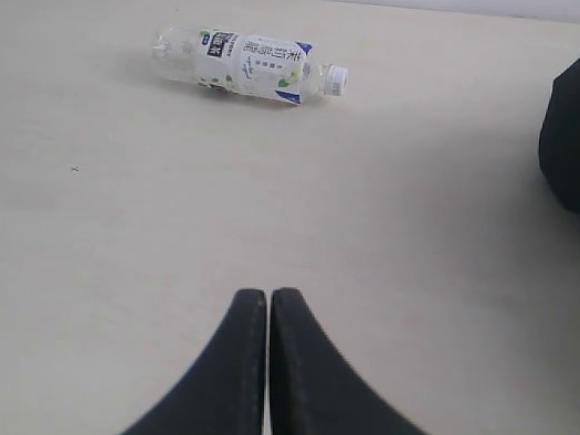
need width of the bottle About 61 mm, judging by the image.
how big is the bottle lengthwise Roughly 215 mm.
Give me the depth of the bottle. Its depth is about 558 mm.
I need the actual distance from the bottle @ x=249, y=65 to the white cap @ x=337, y=74, not the on-screen one. About 91 mm apart.
Camera-to-white cap range? I'd say 554 mm.
